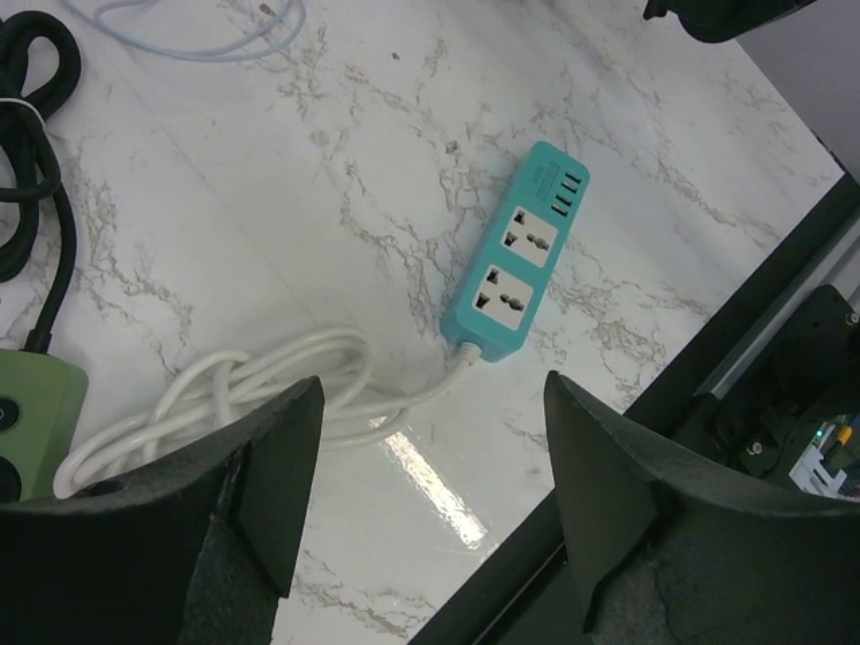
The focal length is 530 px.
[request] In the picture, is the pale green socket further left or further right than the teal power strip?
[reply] Left
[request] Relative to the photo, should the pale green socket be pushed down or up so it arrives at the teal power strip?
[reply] Up
